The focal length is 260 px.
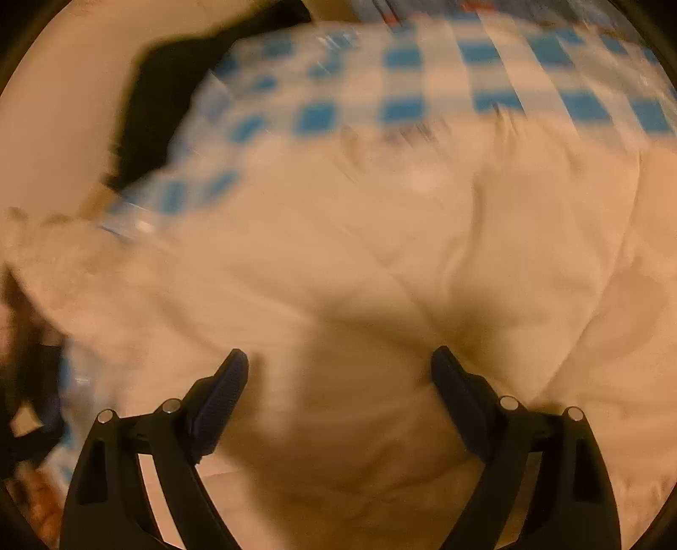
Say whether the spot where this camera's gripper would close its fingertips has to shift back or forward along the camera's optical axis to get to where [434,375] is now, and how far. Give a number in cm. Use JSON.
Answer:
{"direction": "back", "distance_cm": 2.3}

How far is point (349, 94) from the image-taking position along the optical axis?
28.0cm

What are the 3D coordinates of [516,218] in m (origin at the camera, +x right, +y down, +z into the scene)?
(0.112, -0.041, 0.134)

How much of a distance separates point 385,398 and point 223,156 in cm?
36.4

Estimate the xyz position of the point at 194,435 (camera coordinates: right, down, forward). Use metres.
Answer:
(-0.046, 0.048, 0.062)

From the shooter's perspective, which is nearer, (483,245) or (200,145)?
(483,245)

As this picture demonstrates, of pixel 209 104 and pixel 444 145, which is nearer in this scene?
pixel 444 145

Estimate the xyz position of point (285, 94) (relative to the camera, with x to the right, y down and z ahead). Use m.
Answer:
(-0.083, -0.288, 0.314)

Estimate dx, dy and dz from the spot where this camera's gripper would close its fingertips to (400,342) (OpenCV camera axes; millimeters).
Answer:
(30, -5, 3)

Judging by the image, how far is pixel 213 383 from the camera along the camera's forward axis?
3.36 inches

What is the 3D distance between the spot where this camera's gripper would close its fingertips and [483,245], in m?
0.104

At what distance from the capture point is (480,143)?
17.3cm

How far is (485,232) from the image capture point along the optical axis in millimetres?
141

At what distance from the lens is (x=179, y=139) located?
40.5cm

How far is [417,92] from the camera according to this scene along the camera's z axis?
24.3cm

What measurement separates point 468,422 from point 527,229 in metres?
0.121

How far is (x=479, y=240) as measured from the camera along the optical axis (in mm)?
141

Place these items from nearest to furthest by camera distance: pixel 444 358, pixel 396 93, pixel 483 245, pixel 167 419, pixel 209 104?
1. pixel 167 419
2. pixel 444 358
3. pixel 483 245
4. pixel 396 93
5. pixel 209 104

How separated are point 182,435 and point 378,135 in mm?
283

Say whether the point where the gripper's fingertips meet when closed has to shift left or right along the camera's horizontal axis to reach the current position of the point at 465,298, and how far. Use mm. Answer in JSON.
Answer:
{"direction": "right", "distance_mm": 66}

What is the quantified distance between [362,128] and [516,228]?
204mm

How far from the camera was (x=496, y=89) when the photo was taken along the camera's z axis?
0.621 ft

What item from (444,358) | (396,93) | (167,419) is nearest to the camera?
(167,419)

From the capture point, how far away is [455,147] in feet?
0.601

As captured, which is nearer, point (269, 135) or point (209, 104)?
point (269, 135)

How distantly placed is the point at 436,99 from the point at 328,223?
20.5 centimetres

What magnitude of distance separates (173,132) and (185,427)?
59.0 centimetres
